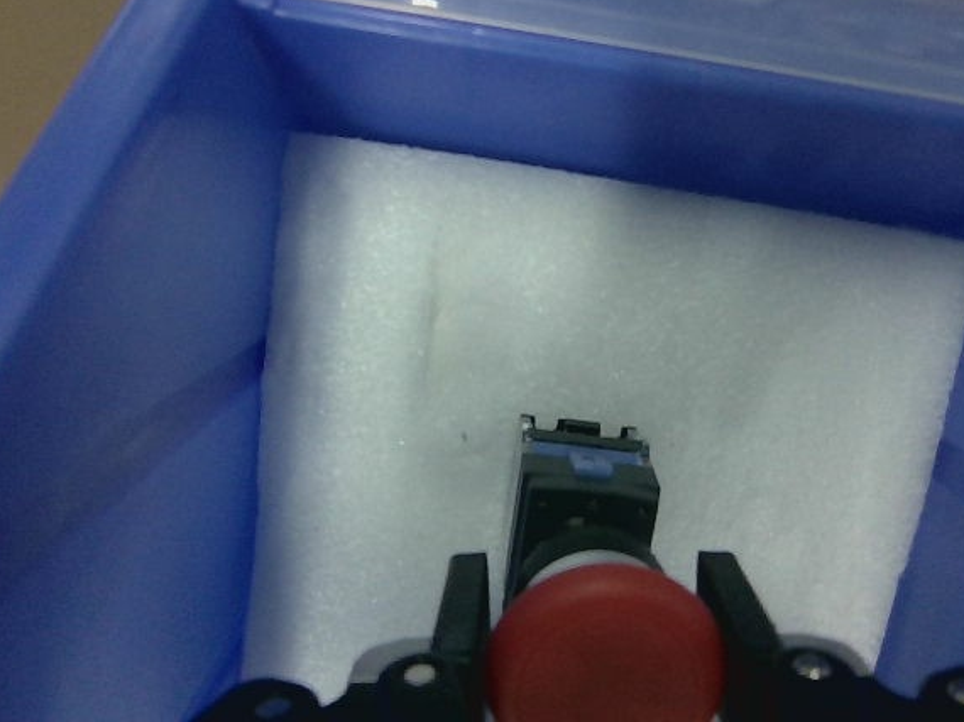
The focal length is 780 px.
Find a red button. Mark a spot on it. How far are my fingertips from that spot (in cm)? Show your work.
Where the fingertips would meet: pixel (591, 600), depth ≈ 16.0 cm
Red button: pixel (606, 641), depth ≈ 11.8 cm
Ahead = object depth - fingertip depth = 11.8 - 16.0 = -4.2 cm
Right of the fingertips ≈ -0.1 cm
Down from the fingertips ≈ -0.9 cm
Total distance = sqrt(ahead^2 + right^2 + down^2) = sqrt((-4.2)^2 + (-0.1)^2 + (-0.9)^2) = 4.3 cm
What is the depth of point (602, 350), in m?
0.193
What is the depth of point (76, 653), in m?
0.124
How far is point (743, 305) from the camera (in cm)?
19.3
